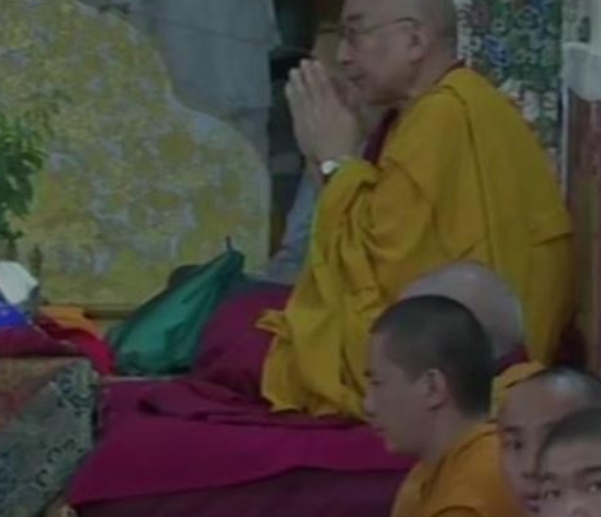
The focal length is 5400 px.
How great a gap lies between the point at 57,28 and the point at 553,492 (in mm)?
7216

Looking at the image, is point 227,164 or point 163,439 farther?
point 227,164

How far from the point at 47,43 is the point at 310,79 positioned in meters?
2.93

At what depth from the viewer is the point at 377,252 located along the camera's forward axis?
985 cm

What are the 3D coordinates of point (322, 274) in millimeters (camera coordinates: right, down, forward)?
(41, 30, 10025)

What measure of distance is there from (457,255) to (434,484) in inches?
106

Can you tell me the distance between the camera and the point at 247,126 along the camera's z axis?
522 inches

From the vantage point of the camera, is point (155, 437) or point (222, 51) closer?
point (155, 437)

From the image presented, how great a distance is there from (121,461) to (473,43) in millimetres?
2399

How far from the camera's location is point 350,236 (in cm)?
998

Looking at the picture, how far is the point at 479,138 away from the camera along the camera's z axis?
32.7 feet

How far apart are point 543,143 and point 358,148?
924mm

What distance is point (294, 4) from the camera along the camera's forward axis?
13596mm

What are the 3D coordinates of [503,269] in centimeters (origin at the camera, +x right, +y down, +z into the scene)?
(37, 2, 997)

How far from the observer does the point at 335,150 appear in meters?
10.2

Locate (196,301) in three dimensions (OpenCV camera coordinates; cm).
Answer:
(-21, 9, 1100)

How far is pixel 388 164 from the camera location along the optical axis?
9942 mm

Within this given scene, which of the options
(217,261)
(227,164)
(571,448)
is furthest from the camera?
(227,164)

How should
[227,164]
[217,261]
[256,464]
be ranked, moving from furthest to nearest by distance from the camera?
[227,164] → [217,261] → [256,464]

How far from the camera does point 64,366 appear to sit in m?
9.45

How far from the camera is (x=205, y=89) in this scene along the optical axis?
13275 mm

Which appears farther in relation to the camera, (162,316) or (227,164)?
(227,164)

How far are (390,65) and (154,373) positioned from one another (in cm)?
97
